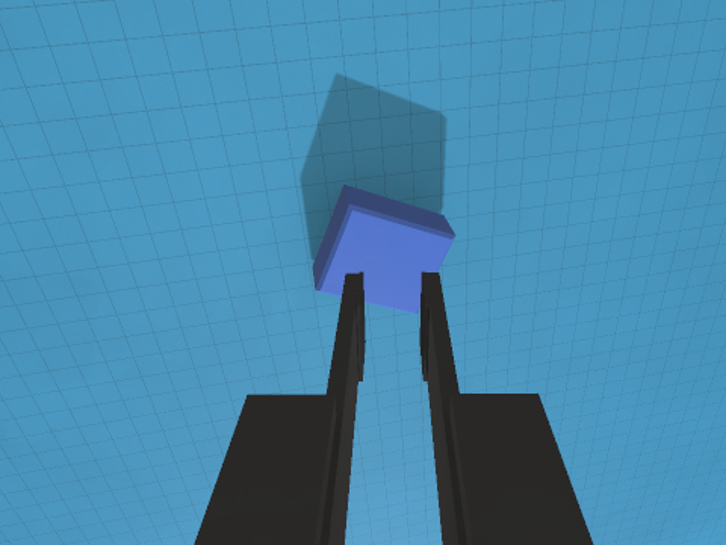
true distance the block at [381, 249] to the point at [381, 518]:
161 mm
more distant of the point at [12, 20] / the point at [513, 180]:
the point at [513, 180]
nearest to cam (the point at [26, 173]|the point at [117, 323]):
the point at [26, 173]
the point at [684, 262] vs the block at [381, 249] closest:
the block at [381, 249]
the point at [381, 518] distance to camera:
274 mm
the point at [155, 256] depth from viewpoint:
184 mm
